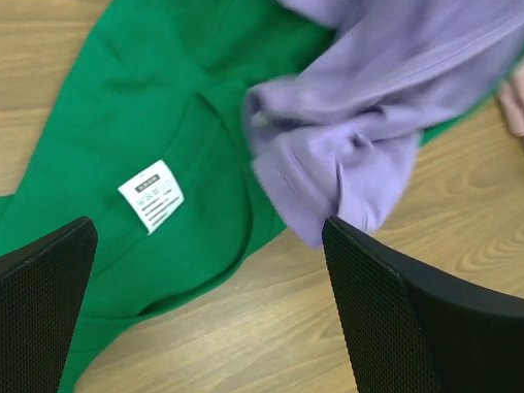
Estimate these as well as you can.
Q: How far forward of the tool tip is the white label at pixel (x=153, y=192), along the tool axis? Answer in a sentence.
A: Measured along the approach axis, the fingertips are short of the white label at pixel (x=153, y=192) by 5.9 cm.
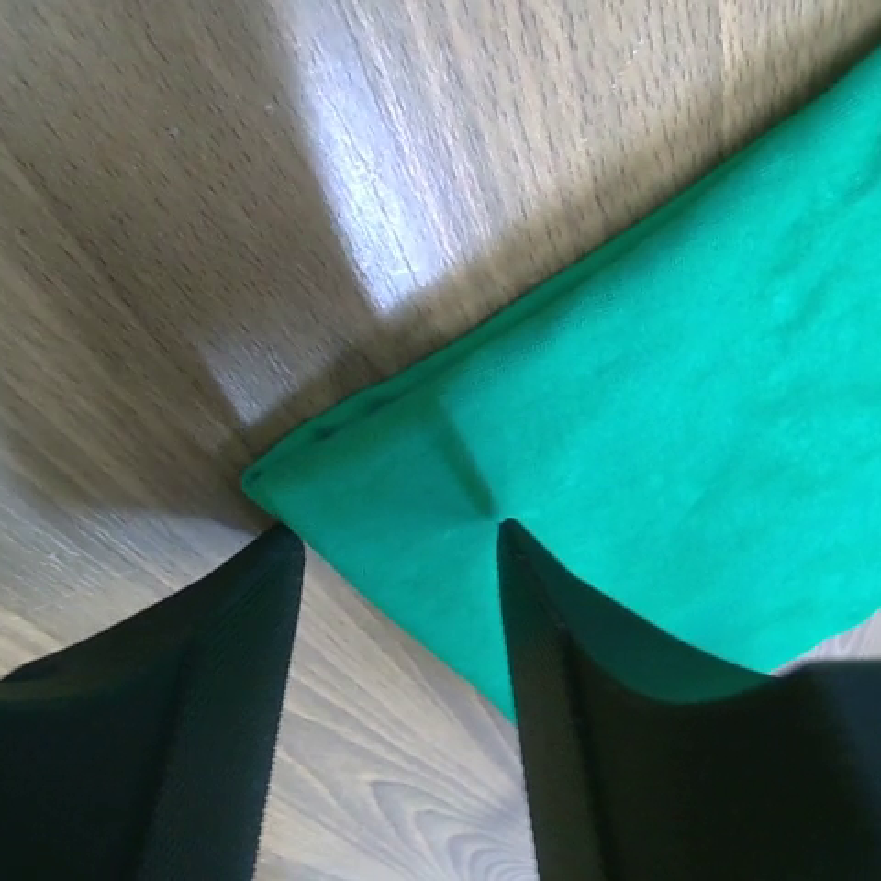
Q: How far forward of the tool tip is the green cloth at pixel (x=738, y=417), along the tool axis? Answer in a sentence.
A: Measured along the approach axis, the fingertips are short of the green cloth by 3.1 cm.
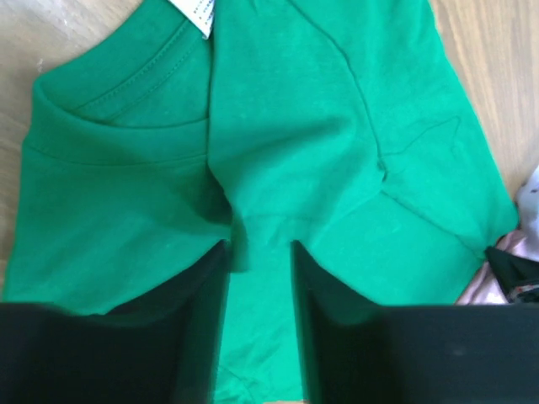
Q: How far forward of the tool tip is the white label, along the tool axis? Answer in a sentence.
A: Measured along the approach axis, the fingertips are short of the white label by 8.4 cm.
